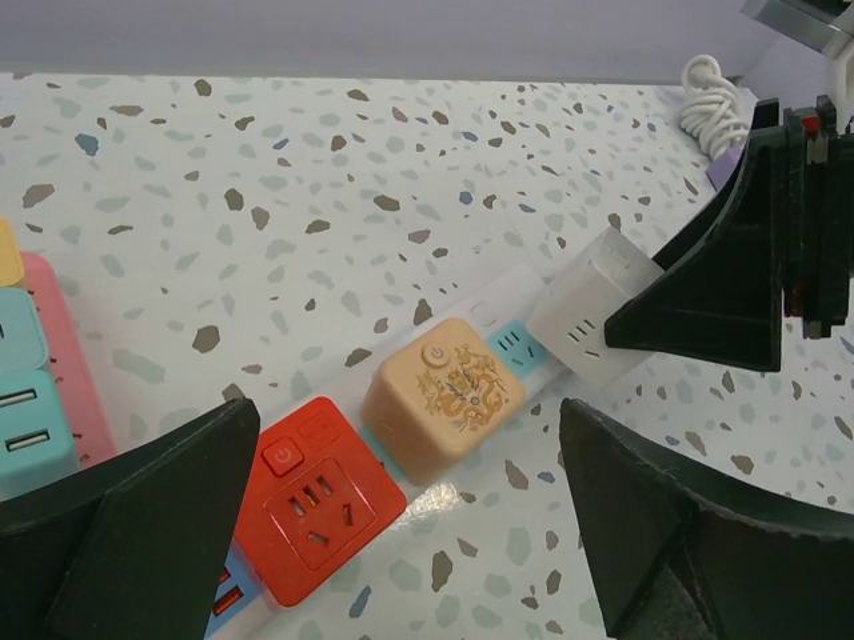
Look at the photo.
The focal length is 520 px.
### To reach the white socket adapter from the image centre, should the gripper move towards or away from the image's right edge?
Towards.

### If the image were mirrored left to right before planning, on which side, left or right, would the white socket adapter appear?
Left.

### If fog creeps into the image from the bottom edge, which of the pink block located at (94, 436) or the white socket adapter is swallowed first?
The pink block.

### If y coordinates were measured upward from the bottom edge of the photo, which of the white socket adapter or the beige cube located at (441, 396) would have the larger y?
The white socket adapter.

### Coming at the red cube socket from the same side as the pink block located at (94, 436): is that the right or left in the camera image?
Left.

### Suppose the pink block located at (94, 436) was accidentally set down in the beige cube located at (441, 396)'s spot. To return it, should it go right or left in this view?
Left.

